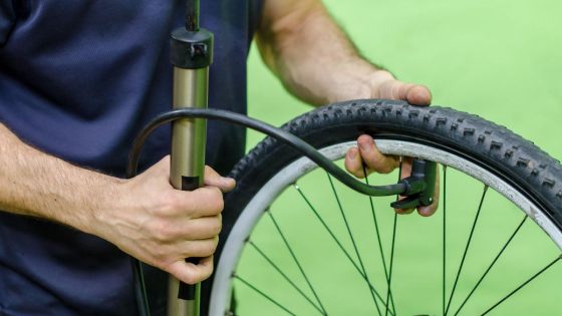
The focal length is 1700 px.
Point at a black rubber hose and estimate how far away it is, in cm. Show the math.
Position in the image: (266, 130)
Opposite edges: (152, 120), (404, 187)
Span in the image = sqrt((404 - 152)^2 + (187 - 120)^2) = 261 px
Physical span ≈ 31.0 cm
Distance = focal length * physical span / span in the image = 1700 * 31.0 / 261 = 201.9 cm
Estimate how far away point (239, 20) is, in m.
2.502
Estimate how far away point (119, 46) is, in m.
2.369
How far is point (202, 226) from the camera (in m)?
2.150
